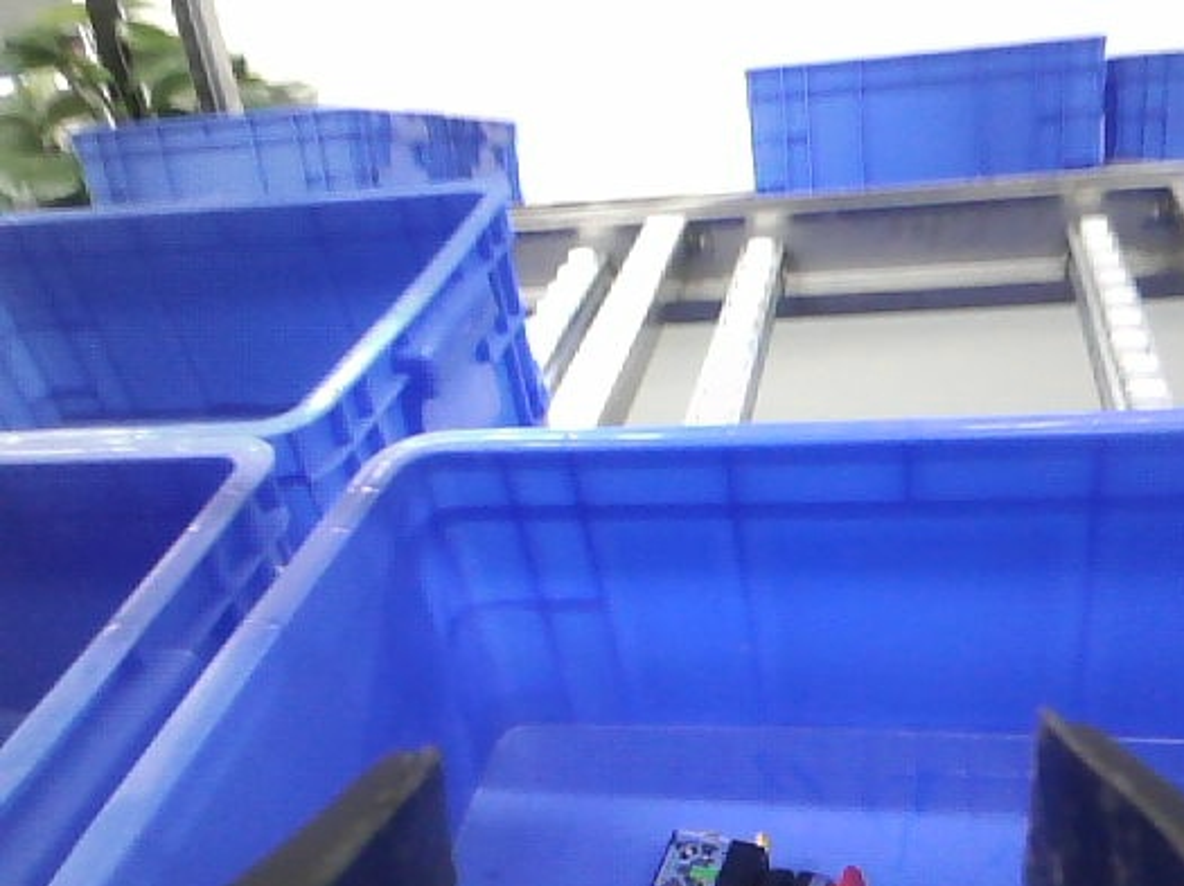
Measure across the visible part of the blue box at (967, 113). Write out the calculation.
True size ≈ 42.0 cm
Edges: (753, 134), (1101, 101)
Size in the image = sqrt((1101 - 753)^2 + (134 - 101)^2) = 350 px
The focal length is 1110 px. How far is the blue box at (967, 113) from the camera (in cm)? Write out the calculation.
Distance from the camera = focal length * true size / size in the image = 1110 * 42.0 / 350 = 133.2 cm
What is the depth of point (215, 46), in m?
1.988
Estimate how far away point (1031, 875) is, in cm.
11.6
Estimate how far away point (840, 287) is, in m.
1.084
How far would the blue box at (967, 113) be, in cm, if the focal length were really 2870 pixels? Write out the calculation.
Distance from the camera = focal length * true size / size in the image = 2870 * 42.0 / 350 = 344.4 cm
